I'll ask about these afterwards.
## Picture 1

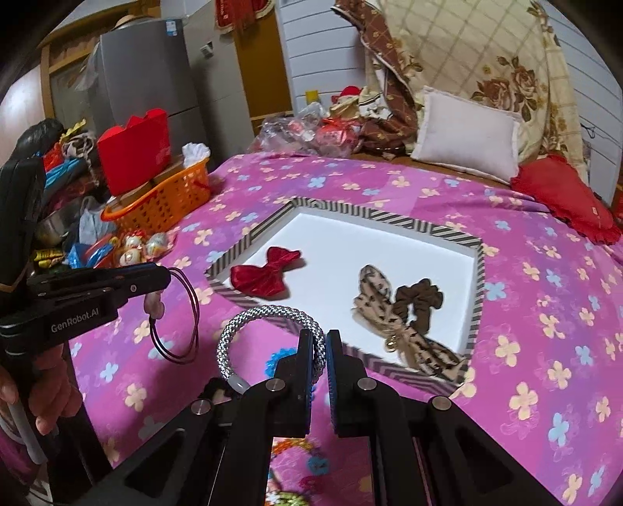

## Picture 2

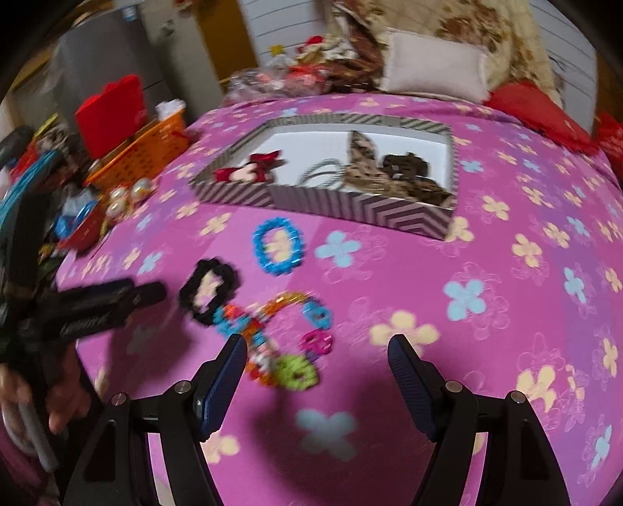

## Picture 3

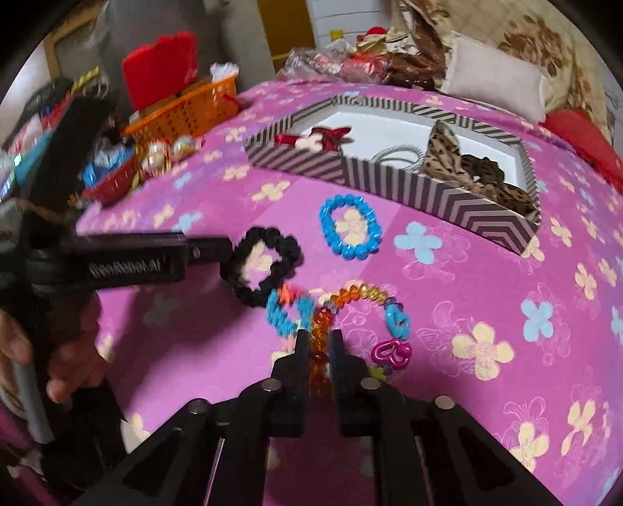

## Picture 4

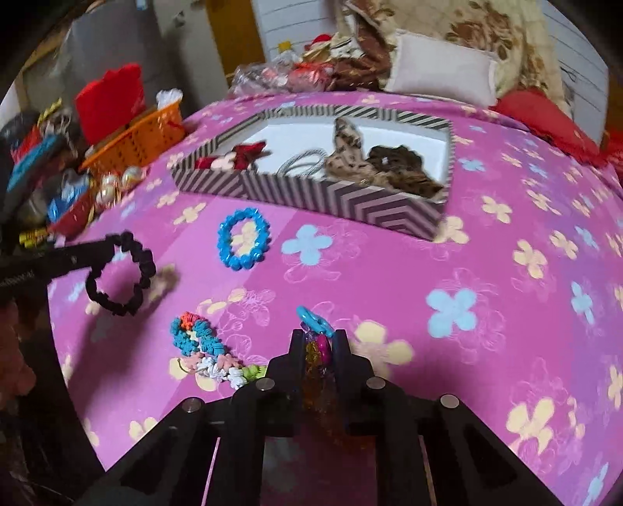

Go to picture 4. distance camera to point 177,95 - 0.434 m
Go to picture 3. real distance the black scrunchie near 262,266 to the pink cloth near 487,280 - 0.173 m
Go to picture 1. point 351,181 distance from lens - 0.548 m
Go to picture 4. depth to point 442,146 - 0.260 m
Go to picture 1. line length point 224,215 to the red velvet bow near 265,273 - 0.286 m
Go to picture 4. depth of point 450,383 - 0.106 m
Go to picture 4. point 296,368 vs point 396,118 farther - point 396,118
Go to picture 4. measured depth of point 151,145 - 0.444 m
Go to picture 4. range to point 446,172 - 0.192 m
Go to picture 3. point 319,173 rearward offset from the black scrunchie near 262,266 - 0.045 m
